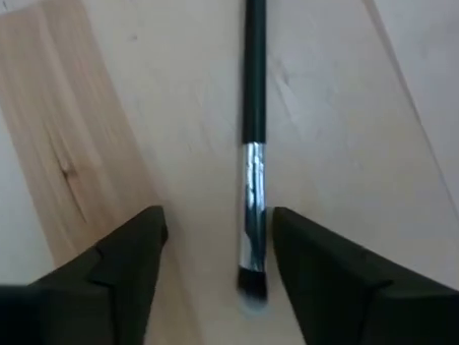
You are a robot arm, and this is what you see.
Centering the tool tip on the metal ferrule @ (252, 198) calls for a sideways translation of 0.8 centimetres right.
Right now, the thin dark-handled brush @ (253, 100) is 4.1 centimetres from the gripper tips.
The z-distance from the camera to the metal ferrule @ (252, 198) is 9.4 centimetres.
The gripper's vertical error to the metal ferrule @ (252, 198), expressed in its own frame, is 1.4 centimetres up.
